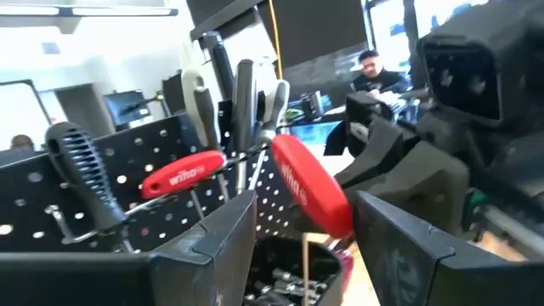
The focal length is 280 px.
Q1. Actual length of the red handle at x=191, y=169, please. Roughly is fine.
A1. around 0.08 m

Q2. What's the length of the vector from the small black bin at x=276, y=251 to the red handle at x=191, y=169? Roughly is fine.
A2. Close to 0.16 m.

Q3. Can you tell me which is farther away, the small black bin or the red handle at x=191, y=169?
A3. The small black bin lies farther out.

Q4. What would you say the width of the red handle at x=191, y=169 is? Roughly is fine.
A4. Something like 0.03 m.

